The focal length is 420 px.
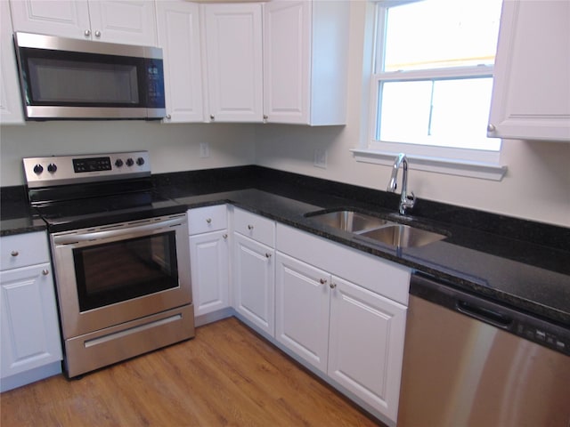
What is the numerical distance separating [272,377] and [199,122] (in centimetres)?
165

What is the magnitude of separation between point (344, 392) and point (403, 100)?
1611 mm

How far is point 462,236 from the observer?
191 centimetres

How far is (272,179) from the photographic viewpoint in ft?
10.7

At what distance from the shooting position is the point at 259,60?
2.63 m

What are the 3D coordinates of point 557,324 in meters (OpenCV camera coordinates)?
(0.80, 0.33, 1.24)

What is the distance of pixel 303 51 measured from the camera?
235cm

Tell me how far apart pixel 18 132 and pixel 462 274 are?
2.45 metres

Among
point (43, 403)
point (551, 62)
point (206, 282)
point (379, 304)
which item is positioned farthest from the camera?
point (206, 282)

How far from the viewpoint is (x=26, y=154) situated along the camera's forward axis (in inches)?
96.9

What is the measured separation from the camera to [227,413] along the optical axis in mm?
2061

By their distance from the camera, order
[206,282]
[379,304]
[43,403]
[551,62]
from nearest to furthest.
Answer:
[551,62] → [379,304] → [43,403] → [206,282]

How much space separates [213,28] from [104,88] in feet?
2.53

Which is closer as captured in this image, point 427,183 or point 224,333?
point 427,183

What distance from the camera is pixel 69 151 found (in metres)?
2.59

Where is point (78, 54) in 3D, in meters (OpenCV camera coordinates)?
(-1.07, -0.83, 2.19)

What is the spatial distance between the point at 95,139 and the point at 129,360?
1380 mm

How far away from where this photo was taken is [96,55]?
2240mm

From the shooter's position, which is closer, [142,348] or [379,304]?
[379,304]

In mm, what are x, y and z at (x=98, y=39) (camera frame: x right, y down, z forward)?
(-1003, -936, 2266)

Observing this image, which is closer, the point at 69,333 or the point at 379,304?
the point at 379,304

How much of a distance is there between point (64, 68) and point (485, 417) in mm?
2440

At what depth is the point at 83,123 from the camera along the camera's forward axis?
2623 mm
